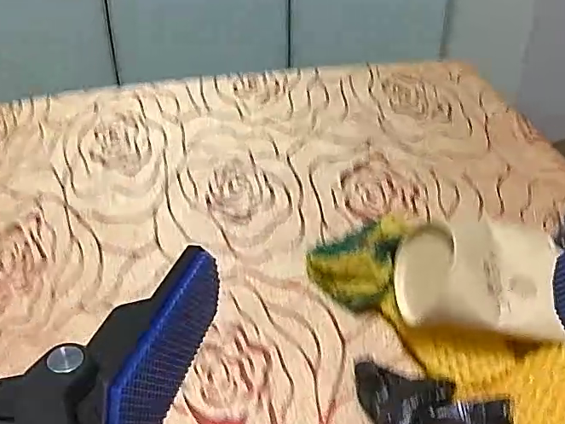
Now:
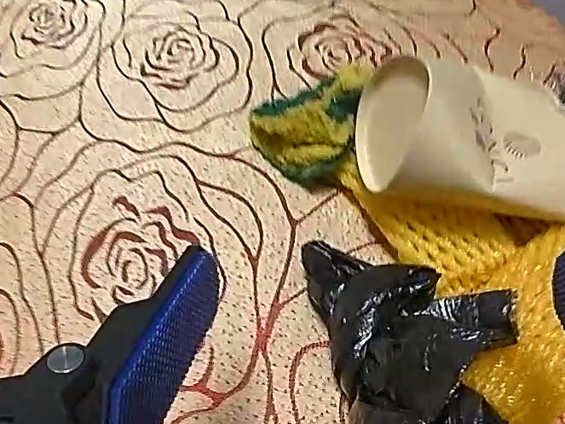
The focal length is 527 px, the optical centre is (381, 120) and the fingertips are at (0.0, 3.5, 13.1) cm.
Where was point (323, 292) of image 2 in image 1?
[371, 397]
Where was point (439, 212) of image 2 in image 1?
[458, 335]
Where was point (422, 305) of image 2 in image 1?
[445, 408]
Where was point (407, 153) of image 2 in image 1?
[437, 302]
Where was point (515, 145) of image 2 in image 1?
[517, 288]
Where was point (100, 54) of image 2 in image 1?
[168, 182]
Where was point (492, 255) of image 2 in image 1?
[497, 367]
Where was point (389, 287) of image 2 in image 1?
[421, 394]
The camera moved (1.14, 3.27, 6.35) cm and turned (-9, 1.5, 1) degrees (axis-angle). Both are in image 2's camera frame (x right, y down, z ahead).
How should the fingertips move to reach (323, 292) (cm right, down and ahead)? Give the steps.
Same point in image 1: (371, 397)
Lens distortion: noticeable, but triangulation still works here
Corrected for the turn = (371, 397) rotated by (9, -1.5, -1) degrees = (362, 299)
Disparity in x = 362 - 323 = 39 px
Pixels from centre = 362 - 381 = -19 px
Depth = (focal length * move right - pixels from centre * move ahead) / disparity = (527 * 1.14 - (-19) * 6.35) / 39 = (600.78 - (-120.65)) / 39 = 721.43 / 39 = 18.5 cm
Right of the camera ~ -2.1 cm
Down from the camera ~ 6.3 cm
Offset = (right, down, depth) - fingertips = (-2.1, 6.3, 18.5) - (0.0, 3.5, 13.1) = (-2.1, 2.8, 5.4) cm
Would closing now pinch that exact spot? no
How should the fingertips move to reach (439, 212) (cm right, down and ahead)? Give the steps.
Same point in image 1: (458, 335)
Lens distortion: too large to triangulate
Depth by eye ~ 20.6 cm
Right of the camera = (x - centre x) * depth / focal length = (439 - 381) * 20.6 / 527 = 2.3 cm
Down from the camera = (y - centre y) * depth / focal length = (212 - 120) * 20.6 / 527 = 3.6 cm
Offset = (right, down, depth) - fingertips = (2.3, 3.6, 20.6) - (0.0, 3.5, 13.1) = (2.3, 0.1, 7.5) cm
Would closing now pinch that exact spot? no
